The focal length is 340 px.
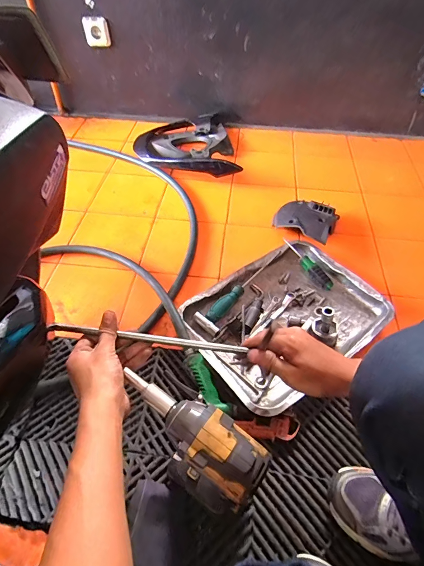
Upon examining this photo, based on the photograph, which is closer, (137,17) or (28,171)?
(28,171)

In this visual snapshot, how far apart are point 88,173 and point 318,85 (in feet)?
2.770

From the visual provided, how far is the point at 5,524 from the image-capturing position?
500mm

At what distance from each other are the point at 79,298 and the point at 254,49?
0.933 metres

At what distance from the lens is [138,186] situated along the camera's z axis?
3.397ft

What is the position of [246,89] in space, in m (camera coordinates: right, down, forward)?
(0.124, -0.693, 1.226)

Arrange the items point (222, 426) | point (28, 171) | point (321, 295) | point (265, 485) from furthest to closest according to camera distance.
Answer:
1. point (321, 295)
2. point (265, 485)
3. point (222, 426)
4. point (28, 171)

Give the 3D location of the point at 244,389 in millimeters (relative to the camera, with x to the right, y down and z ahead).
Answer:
(59, 193, 619)

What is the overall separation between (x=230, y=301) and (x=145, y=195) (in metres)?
0.463

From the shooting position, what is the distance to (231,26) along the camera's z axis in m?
1.033

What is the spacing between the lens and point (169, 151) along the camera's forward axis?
108.7 centimetres

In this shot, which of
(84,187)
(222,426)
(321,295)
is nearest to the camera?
(222,426)

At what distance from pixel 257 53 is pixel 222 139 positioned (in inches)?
10.89

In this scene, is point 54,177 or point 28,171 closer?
point 28,171

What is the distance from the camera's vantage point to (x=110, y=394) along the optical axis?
367 millimetres

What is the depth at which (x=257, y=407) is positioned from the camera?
1.901 feet

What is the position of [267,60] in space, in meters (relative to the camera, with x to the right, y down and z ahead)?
(0.178, -0.718, 1.104)

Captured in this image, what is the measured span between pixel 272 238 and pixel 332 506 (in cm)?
58.8

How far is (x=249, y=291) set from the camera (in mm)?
786

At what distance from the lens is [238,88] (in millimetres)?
1223

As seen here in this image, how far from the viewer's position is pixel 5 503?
1.704 feet

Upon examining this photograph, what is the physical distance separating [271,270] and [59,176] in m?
0.583

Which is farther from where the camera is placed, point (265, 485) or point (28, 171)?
point (265, 485)
